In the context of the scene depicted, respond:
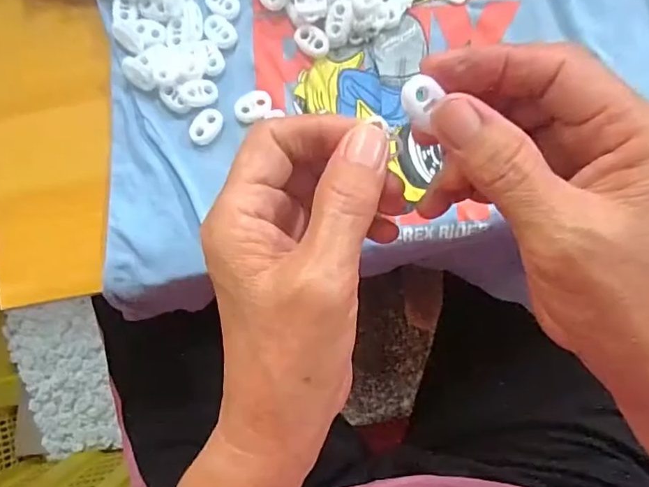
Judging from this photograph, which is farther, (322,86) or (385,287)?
(385,287)

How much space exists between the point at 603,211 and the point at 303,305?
104 mm

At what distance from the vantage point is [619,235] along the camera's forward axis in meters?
0.177

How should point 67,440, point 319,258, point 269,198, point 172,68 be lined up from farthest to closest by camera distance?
point 67,440 → point 172,68 → point 269,198 → point 319,258

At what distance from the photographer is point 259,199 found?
198mm

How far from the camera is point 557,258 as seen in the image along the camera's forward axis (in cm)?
18.1

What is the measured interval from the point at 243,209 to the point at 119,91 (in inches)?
6.97

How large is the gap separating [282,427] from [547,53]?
0.158m

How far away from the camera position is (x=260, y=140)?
0.202 metres

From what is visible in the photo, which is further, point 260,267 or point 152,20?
point 152,20

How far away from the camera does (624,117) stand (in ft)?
0.598

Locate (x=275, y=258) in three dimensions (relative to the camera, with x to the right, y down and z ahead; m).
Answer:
(-0.018, 0.006, 0.191)

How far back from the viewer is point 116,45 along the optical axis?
320 mm

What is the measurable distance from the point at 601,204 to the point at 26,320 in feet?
2.708

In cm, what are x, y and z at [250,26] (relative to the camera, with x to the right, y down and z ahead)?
(-4.6, -13.0, 32.3)

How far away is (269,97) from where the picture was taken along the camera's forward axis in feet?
1.037

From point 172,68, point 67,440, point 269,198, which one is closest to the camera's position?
point 269,198

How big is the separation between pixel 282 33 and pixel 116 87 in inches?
4.18

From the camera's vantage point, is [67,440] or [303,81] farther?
[67,440]

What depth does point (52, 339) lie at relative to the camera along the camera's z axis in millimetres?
788

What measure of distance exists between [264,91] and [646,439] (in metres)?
0.265

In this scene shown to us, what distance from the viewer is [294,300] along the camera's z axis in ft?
0.572

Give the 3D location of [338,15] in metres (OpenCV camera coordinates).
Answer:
(0.007, -0.130, 0.311)
